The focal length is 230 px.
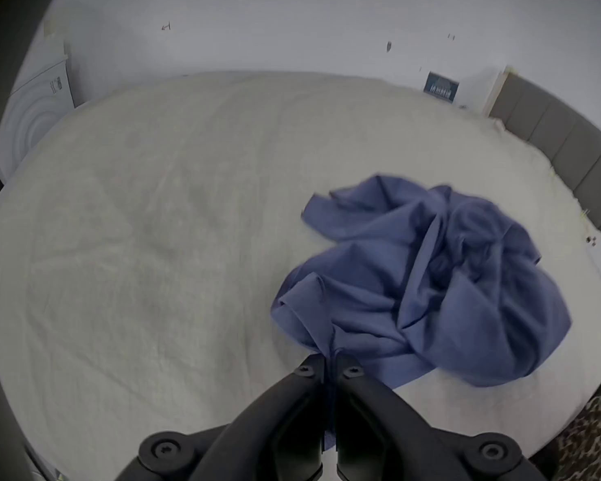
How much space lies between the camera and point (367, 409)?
6.0 cm

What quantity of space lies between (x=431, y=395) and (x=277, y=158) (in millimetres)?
326

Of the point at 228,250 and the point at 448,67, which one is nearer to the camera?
the point at 228,250

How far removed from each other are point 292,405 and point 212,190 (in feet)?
0.820

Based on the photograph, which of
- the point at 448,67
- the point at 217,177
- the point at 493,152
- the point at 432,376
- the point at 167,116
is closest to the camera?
the point at 432,376

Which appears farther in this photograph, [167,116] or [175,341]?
[167,116]

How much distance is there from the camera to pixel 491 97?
0.747 meters

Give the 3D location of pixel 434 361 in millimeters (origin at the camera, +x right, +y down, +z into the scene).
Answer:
(97, 90, 135)

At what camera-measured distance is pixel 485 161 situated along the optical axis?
40.4 centimetres

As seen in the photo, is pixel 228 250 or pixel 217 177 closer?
pixel 228 250

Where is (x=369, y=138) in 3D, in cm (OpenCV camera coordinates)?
(11.8, -18.4, 37.6)

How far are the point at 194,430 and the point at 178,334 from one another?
75 millimetres

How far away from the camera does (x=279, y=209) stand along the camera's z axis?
24.8cm

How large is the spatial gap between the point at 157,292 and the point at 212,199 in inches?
4.69

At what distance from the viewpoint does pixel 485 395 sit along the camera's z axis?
132mm

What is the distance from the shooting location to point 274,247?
219 mm

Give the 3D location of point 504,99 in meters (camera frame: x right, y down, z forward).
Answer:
(0.910, -0.696, 0.651)

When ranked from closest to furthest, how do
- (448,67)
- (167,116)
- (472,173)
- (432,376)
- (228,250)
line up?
(432,376) → (228,250) → (472,173) → (167,116) → (448,67)

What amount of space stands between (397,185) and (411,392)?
0.195 meters

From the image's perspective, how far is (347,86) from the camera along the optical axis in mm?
636

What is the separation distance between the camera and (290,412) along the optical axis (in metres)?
0.062

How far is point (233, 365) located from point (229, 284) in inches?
2.72

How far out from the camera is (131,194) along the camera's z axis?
0.839 ft
